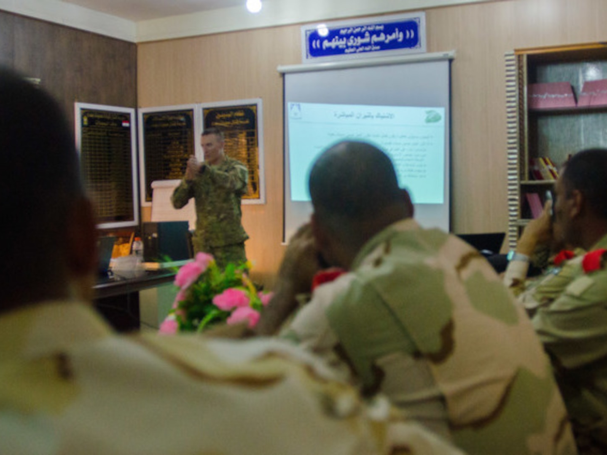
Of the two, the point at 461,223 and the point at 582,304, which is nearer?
the point at 582,304

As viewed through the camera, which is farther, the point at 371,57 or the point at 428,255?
the point at 371,57

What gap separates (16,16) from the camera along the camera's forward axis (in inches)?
198

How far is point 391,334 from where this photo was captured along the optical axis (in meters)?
0.95

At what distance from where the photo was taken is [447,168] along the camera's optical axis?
192 inches

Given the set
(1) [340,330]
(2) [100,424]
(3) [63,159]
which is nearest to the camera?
(2) [100,424]

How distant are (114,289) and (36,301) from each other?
294cm

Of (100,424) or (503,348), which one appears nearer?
(100,424)

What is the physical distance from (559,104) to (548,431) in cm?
392

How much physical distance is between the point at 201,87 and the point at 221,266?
192 centimetres

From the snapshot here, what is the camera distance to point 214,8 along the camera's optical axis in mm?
5648

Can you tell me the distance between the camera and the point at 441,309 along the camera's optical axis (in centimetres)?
98

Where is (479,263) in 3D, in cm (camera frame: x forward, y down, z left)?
(113, 6, -31)

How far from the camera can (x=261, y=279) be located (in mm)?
5640

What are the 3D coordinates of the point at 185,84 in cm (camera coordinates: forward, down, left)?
(586, -130, 107)

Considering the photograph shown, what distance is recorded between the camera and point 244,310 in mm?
1358

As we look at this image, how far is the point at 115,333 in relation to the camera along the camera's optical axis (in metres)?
0.50

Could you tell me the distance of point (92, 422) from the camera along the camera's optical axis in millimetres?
406

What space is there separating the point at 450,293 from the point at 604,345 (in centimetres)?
68

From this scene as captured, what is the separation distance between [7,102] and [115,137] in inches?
219

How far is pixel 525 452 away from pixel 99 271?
300cm

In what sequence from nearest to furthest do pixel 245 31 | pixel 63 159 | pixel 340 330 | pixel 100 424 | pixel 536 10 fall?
pixel 100 424, pixel 63 159, pixel 340 330, pixel 536 10, pixel 245 31

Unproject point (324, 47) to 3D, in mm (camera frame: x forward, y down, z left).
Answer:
(5241, -1467, -170)
